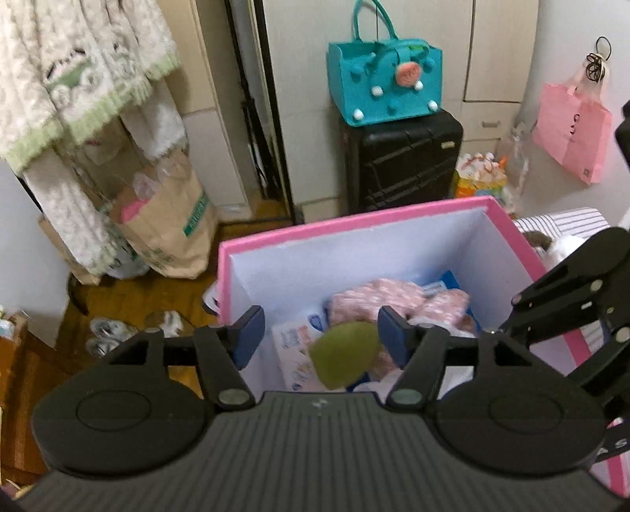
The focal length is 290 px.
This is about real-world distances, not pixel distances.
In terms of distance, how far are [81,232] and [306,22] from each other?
76.6cm

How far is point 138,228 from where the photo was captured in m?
0.709

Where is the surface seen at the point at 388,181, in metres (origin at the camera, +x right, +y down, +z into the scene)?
(0.203, -0.180, 0.822)

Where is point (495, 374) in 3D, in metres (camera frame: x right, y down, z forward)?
(0.048, 0.035, 0.063)

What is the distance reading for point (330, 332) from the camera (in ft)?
0.626

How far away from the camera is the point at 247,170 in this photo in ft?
3.848

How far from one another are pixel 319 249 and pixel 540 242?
0.236 metres

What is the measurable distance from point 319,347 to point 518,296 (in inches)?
5.23

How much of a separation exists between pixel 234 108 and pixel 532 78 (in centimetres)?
119.9

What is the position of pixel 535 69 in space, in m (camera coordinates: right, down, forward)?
(0.866, -0.692, 0.768)

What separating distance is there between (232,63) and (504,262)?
105.6 centimetres

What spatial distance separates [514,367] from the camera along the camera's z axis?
64 mm

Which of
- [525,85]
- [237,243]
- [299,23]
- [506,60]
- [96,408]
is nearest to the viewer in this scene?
[96,408]

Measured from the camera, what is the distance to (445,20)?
65.4 cm

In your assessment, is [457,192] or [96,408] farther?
[457,192]

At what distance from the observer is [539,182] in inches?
36.86

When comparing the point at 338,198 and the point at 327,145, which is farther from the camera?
the point at 338,198

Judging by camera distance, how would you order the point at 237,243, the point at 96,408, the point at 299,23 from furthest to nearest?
the point at 299,23 → the point at 237,243 → the point at 96,408

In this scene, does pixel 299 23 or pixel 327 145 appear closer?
pixel 299 23

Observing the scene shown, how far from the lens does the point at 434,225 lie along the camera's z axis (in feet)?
0.673

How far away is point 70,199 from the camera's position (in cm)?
45.5

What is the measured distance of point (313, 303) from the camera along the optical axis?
0.796 feet

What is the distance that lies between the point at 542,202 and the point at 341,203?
0.859m
